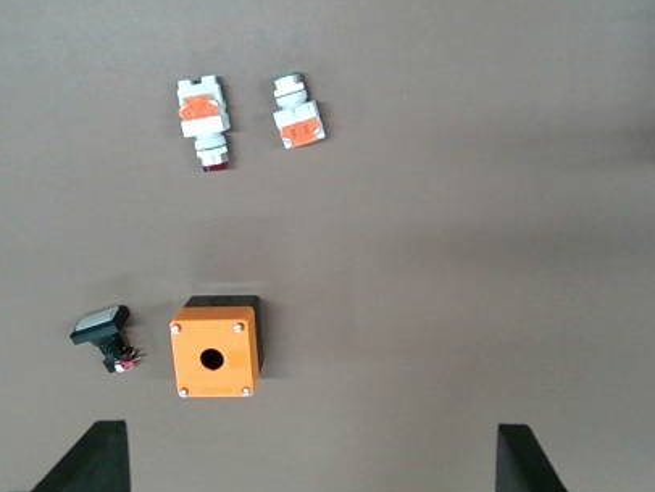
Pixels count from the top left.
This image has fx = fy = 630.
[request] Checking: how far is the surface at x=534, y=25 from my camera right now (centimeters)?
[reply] I'd estimate 53.8 cm.
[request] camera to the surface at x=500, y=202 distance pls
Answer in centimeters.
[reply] Approximately 58.4 cm.
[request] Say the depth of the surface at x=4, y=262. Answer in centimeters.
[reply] The surface at x=4, y=262 sits about 63.5 cm away.
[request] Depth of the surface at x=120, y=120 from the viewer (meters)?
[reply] Its depth is about 0.587 m.
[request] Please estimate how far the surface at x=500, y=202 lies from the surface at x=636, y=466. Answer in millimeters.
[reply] The distance is about 327 mm.
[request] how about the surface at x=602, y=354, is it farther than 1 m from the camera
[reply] No.
